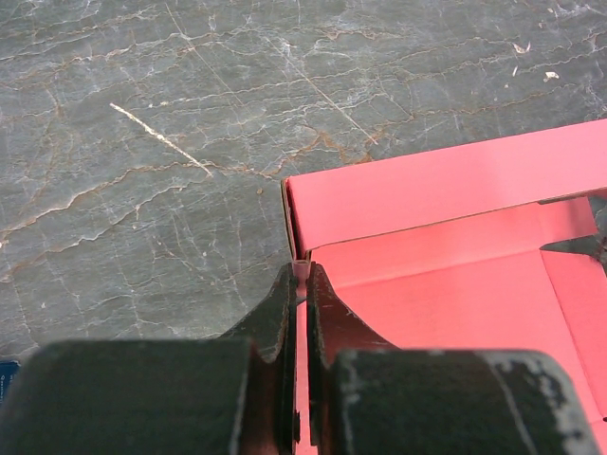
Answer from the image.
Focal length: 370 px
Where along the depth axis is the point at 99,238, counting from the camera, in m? 0.176 meters
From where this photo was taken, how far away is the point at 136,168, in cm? 18.8 centimeters
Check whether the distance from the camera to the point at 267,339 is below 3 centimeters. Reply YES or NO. NO
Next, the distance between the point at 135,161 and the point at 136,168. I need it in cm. 0.4 centimeters
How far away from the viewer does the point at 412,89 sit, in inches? 8.4 inches
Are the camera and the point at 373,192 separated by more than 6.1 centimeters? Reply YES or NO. YES
